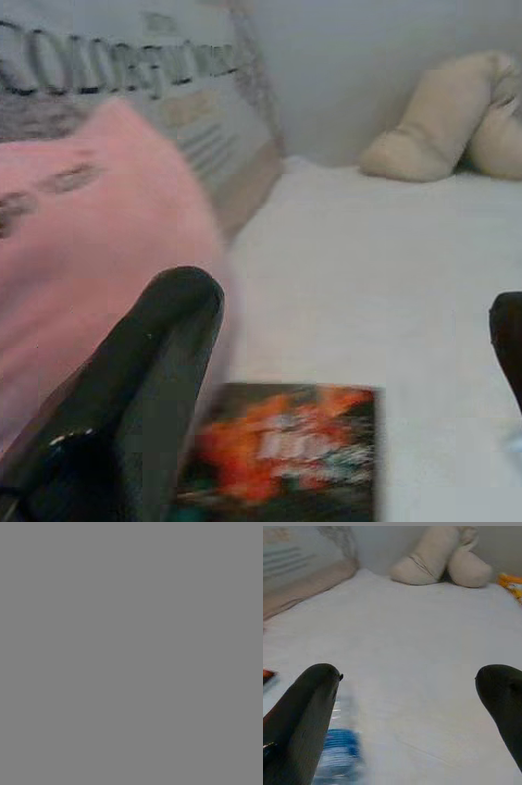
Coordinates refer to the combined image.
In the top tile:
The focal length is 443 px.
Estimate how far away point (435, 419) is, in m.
0.365
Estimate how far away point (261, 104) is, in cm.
113.2
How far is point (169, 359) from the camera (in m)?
0.071
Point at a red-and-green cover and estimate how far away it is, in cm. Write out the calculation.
Location: (279, 458)
Edge pixels: (191, 452), (376, 452)
Size in the image = 376 - 191 = 185 px
Physical size: about 14.0 cm
Distance = focal length * physical size / size in the image = 443 * 14.0 / 185 = 33.5 cm
